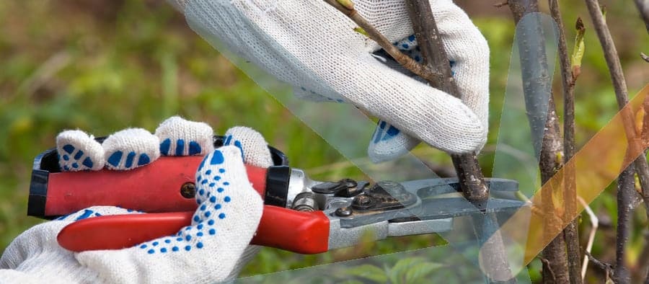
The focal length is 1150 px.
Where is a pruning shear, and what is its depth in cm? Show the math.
Pixel: (280, 190)
Endpoints: (31, 201), (525, 205)
Apparent span = √((525 − 31)² + (205 − 201)²) = 494 px
True span ≈ 21.6 cm
Depth = focal length × true span ÷ apparent span = 1150 × 21.6 ÷ 494 = 50.3 cm
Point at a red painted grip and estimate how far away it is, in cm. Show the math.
Pixel: (171, 223)
Endpoints: (59, 233), (327, 229)
Apparent span = √((327 − 59)² + (233 − 229)²) = 268 px
True span ≈ 11.4 cm
Depth = focal length × true span ÷ apparent span = 1150 × 11.4 ÷ 268 = 48.9 cm
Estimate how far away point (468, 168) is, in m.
0.50
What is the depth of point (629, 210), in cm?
50.6
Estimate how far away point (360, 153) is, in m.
0.52
